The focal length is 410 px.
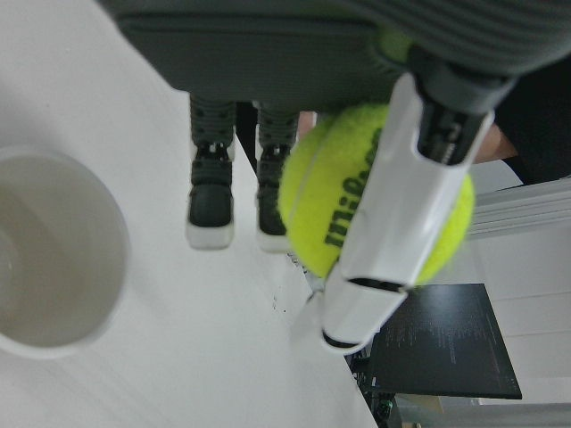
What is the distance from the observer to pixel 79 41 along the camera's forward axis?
1.143 feet

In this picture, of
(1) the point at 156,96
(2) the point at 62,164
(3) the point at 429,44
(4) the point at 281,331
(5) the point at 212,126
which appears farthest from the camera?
(4) the point at 281,331

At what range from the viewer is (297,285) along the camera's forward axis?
719 mm

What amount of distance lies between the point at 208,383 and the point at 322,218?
0.383 meters

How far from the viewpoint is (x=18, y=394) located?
0.250m

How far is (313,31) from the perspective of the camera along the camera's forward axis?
7.7cm

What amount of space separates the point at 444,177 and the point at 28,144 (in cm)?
30.1

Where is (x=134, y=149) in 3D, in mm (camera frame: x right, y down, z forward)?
(-144, -59, 388)

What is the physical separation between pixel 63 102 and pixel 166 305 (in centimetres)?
19.7

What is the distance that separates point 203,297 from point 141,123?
19.3 cm

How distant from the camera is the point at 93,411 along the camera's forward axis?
0.978ft

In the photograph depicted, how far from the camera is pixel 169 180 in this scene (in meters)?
0.429

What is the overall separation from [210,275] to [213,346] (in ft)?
0.252

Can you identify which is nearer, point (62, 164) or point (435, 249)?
point (435, 249)

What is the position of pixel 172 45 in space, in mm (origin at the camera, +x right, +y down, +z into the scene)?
(-23, -34, 84)

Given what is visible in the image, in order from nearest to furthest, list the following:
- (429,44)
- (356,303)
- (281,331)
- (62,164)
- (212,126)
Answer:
(429,44)
(356,303)
(212,126)
(62,164)
(281,331)

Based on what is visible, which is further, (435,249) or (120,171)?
(120,171)

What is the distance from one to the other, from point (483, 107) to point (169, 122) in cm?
41.8

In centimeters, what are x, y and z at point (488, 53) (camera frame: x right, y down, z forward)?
(2.9, -2.3, 5.9)

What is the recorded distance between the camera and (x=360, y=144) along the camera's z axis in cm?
9.9

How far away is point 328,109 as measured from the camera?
0.109 meters

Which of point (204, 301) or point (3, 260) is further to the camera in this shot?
point (204, 301)

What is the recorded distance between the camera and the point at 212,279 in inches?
18.56
